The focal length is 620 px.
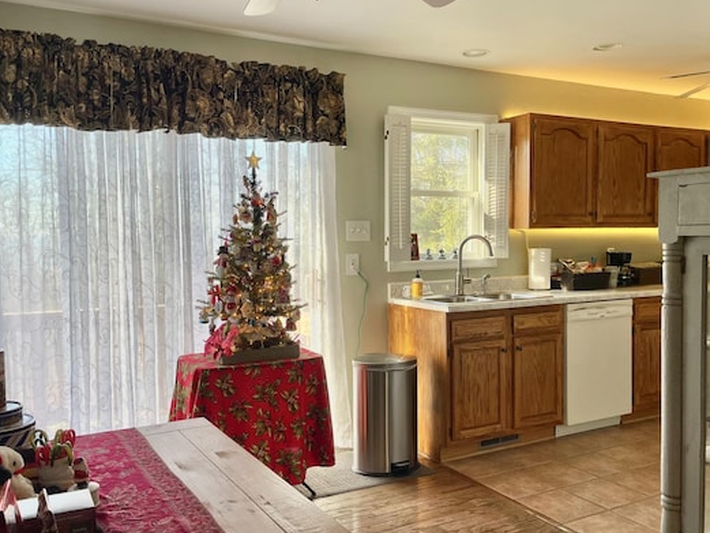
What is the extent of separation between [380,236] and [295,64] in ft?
4.14

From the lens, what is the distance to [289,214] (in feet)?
12.9

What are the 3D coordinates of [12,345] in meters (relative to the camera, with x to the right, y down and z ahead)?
(-1.76, 0.41, 3.17)

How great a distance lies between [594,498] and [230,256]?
92.5 inches

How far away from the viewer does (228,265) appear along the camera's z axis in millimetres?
3201

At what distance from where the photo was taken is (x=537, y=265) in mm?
4856

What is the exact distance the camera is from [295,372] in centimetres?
322

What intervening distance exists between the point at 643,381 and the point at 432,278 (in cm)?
182

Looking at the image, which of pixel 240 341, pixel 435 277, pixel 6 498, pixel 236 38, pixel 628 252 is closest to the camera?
pixel 6 498

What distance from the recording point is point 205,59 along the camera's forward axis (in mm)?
3561

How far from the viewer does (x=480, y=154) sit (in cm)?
476

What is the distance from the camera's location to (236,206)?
3269 millimetres

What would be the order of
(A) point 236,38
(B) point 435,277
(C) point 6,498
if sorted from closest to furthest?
(C) point 6,498 < (A) point 236,38 < (B) point 435,277

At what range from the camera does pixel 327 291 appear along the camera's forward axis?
13.2 feet

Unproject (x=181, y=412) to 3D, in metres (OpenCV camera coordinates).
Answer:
(-0.88, 0.74, 3.15)

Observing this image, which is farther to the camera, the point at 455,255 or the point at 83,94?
the point at 455,255

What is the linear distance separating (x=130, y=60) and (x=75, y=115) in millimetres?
427

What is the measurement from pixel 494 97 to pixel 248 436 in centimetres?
318

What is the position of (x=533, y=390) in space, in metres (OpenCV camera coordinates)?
(1.22, 0.85, 4.25)

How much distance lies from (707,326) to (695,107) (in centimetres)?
478

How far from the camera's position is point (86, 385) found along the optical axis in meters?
3.31

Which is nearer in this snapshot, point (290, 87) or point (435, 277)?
point (290, 87)

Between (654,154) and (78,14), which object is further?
(654,154)
